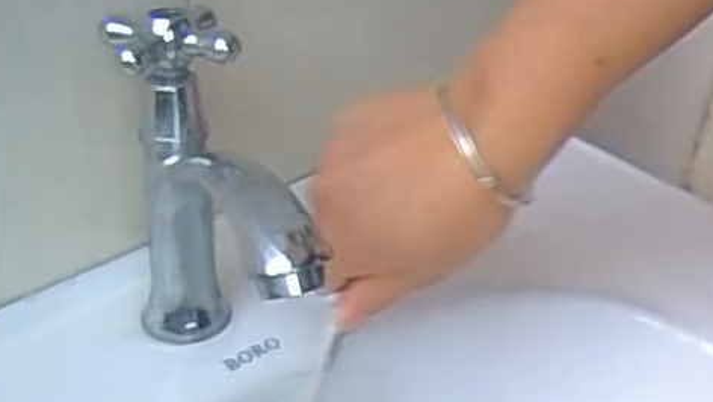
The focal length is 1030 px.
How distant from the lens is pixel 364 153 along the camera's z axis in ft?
1.30

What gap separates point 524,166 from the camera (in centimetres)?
37.1

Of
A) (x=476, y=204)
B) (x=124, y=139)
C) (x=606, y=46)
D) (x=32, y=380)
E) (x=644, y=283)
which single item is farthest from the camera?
(x=644, y=283)

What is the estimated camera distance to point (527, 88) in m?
0.36

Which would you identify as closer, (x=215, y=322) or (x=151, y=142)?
(x=151, y=142)

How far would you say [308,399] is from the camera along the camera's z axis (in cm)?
45.1

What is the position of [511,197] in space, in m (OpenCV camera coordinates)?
(0.057, -0.001, 0.381)

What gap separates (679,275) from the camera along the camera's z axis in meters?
0.54

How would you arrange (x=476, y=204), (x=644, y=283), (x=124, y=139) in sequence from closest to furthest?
(x=476, y=204)
(x=124, y=139)
(x=644, y=283)

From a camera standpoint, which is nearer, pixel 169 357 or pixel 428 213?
pixel 428 213

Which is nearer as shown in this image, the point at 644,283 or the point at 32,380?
the point at 32,380

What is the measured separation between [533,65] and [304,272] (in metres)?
0.11

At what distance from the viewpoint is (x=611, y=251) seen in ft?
1.83

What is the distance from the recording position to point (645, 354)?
0.50 meters

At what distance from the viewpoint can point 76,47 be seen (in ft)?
1.45

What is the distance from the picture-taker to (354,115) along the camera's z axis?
41.5 centimetres

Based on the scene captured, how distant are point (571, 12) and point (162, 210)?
0.587ft

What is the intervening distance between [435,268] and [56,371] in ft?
0.54

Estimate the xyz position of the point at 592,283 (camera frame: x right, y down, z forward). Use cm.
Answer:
(12.1, 4.2, 53.4)

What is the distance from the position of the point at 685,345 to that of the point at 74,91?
1.006 feet

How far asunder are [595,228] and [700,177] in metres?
0.40

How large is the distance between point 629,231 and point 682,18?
9.61 inches

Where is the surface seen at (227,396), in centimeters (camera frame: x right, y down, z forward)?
(-5.4, 8.2, 43.3)
